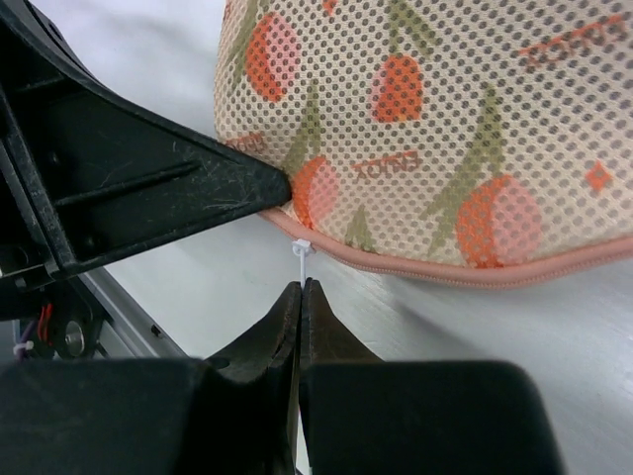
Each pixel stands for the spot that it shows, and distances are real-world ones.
Prompt: how far is it the spot at pixel (404, 210) to the spot at pixel (296, 342)
Response: Approximately 0.064 m

Prompt: Is the spot at pixel (525, 399) at less than 0.01 m from the camera?
Response: Nope

Prompt: Find the distance between the spot at pixel (172, 277) and the spot at pixel (590, 405).
Response: Approximately 0.236 m

Prompt: How long would a straight line from the spot at pixel (403, 283) to the spot at pixel (525, 399) be?
Response: Approximately 0.142 m

Prompt: Which is further into the scene, the spot at pixel (403, 283) or the spot at pixel (581, 406)?
Response: The spot at pixel (403, 283)

